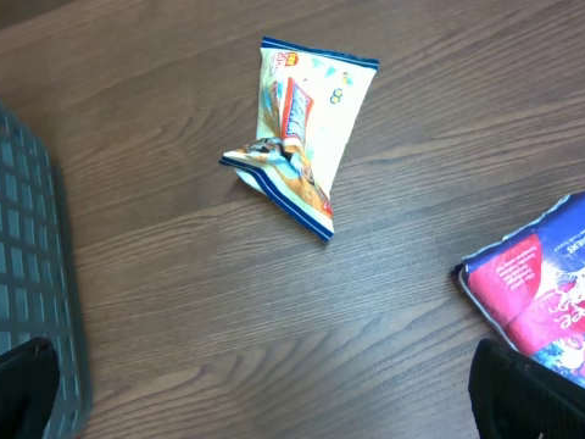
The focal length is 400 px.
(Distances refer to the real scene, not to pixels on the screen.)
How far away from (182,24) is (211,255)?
1.052ft

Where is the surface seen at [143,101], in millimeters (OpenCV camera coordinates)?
(-191, -150, 490)

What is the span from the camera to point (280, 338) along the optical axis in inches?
15.52

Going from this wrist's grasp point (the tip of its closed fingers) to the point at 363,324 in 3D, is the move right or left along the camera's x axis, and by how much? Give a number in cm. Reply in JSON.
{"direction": "right", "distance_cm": 7.8}

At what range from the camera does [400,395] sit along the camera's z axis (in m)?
0.37

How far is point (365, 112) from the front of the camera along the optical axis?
0.46m

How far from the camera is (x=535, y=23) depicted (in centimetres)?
47.1

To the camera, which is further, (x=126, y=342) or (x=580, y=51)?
(x=580, y=51)

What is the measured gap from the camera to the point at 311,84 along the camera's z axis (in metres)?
0.43

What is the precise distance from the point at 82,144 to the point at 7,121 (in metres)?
0.12

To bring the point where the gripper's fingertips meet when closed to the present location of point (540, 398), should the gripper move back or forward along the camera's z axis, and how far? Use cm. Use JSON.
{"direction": "back", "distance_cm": 2.1}

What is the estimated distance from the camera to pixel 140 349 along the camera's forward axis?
1.316 feet

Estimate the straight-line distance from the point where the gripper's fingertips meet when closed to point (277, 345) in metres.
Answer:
0.31

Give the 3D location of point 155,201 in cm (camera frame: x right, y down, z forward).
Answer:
(-16.0, -2.0, 44.8)

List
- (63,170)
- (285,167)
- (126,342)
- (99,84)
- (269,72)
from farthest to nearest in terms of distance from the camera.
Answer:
(99,84) > (63,170) > (269,72) > (126,342) > (285,167)

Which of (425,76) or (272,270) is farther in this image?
(425,76)

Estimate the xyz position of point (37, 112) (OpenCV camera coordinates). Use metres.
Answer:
(-0.343, -0.144, 0.501)

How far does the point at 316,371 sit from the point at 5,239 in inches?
11.80

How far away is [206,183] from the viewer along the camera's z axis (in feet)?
1.47

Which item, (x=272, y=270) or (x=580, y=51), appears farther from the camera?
(x=580, y=51)

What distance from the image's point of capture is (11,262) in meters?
0.30

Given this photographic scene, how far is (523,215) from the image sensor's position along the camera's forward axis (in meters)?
0.41

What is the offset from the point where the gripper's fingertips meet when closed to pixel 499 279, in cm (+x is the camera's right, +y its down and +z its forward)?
(17.9, 1.6, 24.6)

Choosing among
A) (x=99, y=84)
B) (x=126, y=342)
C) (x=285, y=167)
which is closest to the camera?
(x=285, y=167)

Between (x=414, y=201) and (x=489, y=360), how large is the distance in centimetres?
35.2

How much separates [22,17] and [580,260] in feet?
2.45

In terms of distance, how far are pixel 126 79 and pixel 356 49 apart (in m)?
0.30
